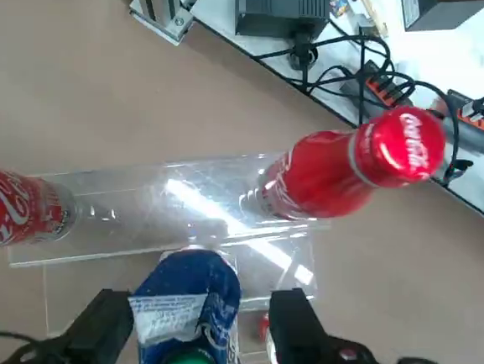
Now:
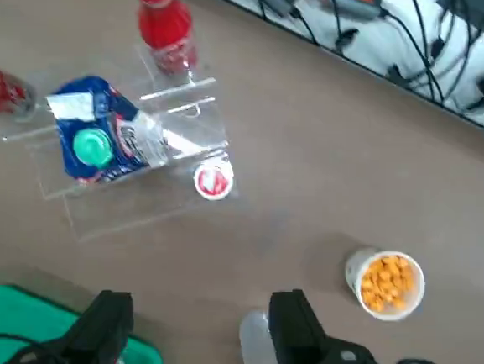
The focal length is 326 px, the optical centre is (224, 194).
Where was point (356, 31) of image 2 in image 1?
[471, 164]
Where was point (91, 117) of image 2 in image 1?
[197, 333]
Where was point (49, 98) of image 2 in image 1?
[134, 304]
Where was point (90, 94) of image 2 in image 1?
[203, 297]
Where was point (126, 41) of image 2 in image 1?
[194, 130]
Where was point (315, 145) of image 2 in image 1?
[407, 294]
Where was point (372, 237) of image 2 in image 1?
out of view
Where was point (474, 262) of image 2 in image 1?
out of view
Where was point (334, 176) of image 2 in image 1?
[427, 338]
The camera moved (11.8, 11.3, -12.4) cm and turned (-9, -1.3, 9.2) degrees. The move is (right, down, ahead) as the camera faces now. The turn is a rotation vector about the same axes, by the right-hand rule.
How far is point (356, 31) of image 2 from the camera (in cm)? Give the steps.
Same point in image 1: (471, 164)
Lens distortion: small
Corrected for the turn = (471, 164) rotated by (9, 1.3, -9.2) degrees = (480, 68)
Disparity in x = 480 - 356 = 124 px
Pixels from centre = 480 - 224 = 256 px
Depth = (focal length × move right - pixels from centre × move ahead) / disparity = (326 × 11.8 - 256 × (-12.4)) / 124 = (3846.8 - (-3174.4)) / 124 = 7021.2 / 124 = 56.6 cm
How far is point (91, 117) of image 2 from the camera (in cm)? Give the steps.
Same point in image 1: (197, 333)
Lens distortion: small
Corrected for the turn = (197, 333) rotated by (9, 1.3, -9.2) degrees = (223, 278)
Disparity in y = 278 - 117 = 161 px
Pixels from centre = 278 - 194 = 84 px
Depth = (focal length × move down - pixels from centre × move ahead) / disparity = (326 × 11.3 - 84 × (-12.4)) / 161 = (3683.8 - (-1041.6)) / 161 = 4725.4 / 161 = 29.4 cm
